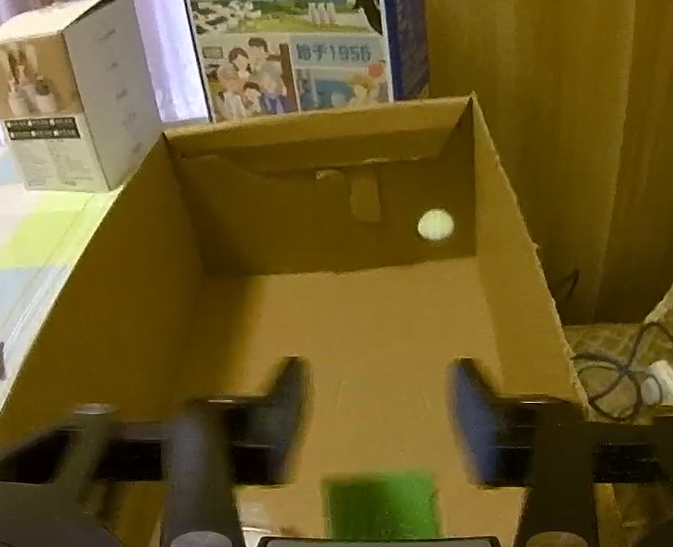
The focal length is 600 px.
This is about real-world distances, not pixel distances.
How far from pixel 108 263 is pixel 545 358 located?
0.224 metres

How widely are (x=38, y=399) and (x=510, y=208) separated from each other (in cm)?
22.8

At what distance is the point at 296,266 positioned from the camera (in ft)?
1.476

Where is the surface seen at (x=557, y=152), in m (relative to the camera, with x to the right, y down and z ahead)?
(0.287, -0.155, 0.741)

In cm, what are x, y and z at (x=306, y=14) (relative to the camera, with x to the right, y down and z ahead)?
(-2.9, -23.0, 50.8)

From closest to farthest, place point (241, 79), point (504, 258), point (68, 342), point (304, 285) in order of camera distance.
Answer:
1. point (68, 342)
2. point (504, 258)
3. point (304, 285)
4. point (241, 79)

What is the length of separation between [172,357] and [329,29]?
1.036 feet

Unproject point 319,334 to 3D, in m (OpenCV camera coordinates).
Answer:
(-0.012, 0.041, 0.407)

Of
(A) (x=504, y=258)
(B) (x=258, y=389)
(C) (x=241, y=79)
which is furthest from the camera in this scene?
(C) (x=241, y=79)

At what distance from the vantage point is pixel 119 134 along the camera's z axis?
0.608 metres

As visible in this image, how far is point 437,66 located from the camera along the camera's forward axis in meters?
0.670

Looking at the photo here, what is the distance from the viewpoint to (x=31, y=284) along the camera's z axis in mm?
494

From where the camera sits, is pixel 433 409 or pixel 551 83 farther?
pixel 551 83

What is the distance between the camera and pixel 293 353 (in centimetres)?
39.7

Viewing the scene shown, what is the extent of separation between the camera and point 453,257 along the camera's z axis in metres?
0.441

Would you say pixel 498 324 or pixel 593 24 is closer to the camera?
pixel 498 324

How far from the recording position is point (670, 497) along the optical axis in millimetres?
63

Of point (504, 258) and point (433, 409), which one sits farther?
point (433, 409)

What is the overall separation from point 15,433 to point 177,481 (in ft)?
0.507

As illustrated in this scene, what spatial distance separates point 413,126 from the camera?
0.374m

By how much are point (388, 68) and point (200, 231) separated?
22.2 cm

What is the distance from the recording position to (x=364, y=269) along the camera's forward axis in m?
0.448

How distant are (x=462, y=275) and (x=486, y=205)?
3.16 inches
